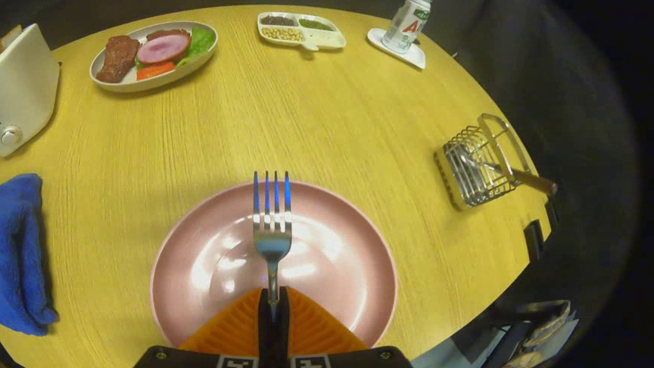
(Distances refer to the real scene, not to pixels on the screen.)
direct distance pixel x=406, y=123–pixel x=149, y=191: 13.4in
the round pink plate at x=350, y=291 depth value: 7.8in
viewer distance to pixel x=406, y=123: 13.5in
estimated depth of pixel x=392, y=215: 10.2in
depth at pixel x=414, y=311: 8.5in
